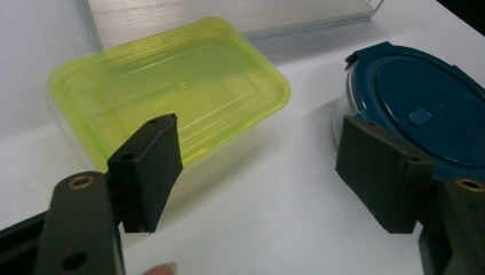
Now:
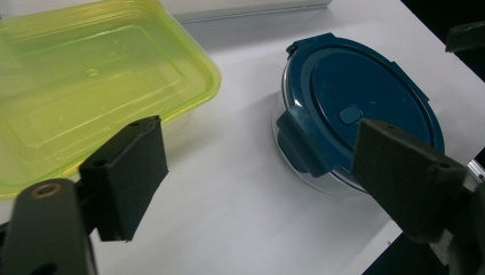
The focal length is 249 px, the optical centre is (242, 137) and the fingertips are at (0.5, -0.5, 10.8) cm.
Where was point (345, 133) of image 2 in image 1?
[416, 134]
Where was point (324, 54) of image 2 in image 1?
[384, 61]
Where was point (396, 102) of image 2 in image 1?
[464, 104]
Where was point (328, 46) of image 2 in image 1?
[387, 54]
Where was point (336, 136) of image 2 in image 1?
[408, 137]
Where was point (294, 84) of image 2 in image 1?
[361, 89]
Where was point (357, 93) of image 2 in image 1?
[423, 96]
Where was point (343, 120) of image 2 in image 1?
[413, 122]
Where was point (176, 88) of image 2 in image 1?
[251, 98]
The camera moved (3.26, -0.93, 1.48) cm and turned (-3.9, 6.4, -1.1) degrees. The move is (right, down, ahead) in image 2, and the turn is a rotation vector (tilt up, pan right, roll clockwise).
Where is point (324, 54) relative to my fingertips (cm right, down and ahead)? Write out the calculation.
Same point in image 1: (384, 61)
Lens distortion: small
Without the rotation = (384, 61) rotated by (3.9, -6.4, 1.1) degrees = (353, 49)
Parallax in x = 353 - 324 = 29 px
Pixels from centre = 353 - 242 = 111 px
Depth = (focal length × move right - pixels from centre × move ahead) / parallax = (249 × 3.26 - 111 × 1.48) / 29 = (811.74 - 164.28) / 29 = 647.46 / 29 = 22.3 cm
Right of the camera = (x - centre x) × depth / focal length = (324 - 242) × 22.3 / 249 = 7.3 cm
Down from the camera = (y - centre y) × depth / focal length = (54 - 137) × 22.3 / 249 = -7.4 cm
From the fingertips = (right, down, depth) - fingertips = (7.3, -7.4, 22.3) - (0.5, -0.5, 10.8) = (6.8, -6.9, 11.5) cm
Between the fingers? no
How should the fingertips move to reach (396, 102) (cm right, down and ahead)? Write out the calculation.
Same point in image 1: (464, 104)
Lens distortion: small
Without the rotation = (464, 104) rotated by (3.9, -6.4, 1.1) degrees = (421, 94)
Parallax in x = 421 - 396 = 25 px
Pixels from centre = 421 - 242 = 179 px
Depth = (focal length × move right - pixels from centre × move ahead) / parallax = (249 × 3.26 - 179 × 1.48) / 25 = (811.74 - 264.92) / 25 = 546.82 / 25 = 21.9 cm
Right of the camera = (x - centre x) × depth / focal length = (396 - 242) × 21.9 / 249 = 13.5 cm
Down from the camera = (y - centre y) × depth / focal length = (102 - 137) × 21.9 / 249 = -3.1 cm
From the fingertips = (right, down, depth) - fingertips = (13.5, -3.1, 21.9) - (0.5, -0.5, 10.8) = (13.0, -2.6, 11.1) cm
Between the fingers? no
